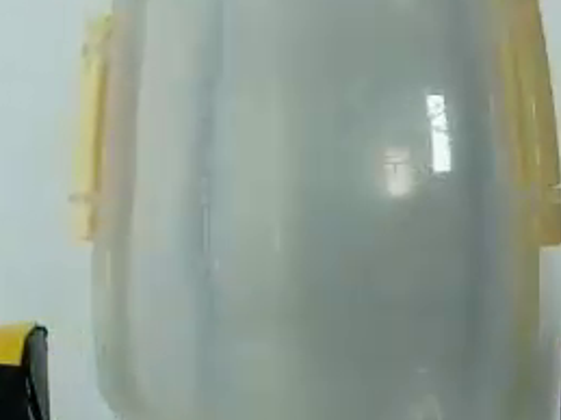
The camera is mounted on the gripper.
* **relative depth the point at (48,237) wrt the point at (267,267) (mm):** 33
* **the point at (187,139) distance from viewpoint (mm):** 184
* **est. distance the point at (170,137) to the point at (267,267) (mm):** 67
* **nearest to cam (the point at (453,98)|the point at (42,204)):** point at (453,98)
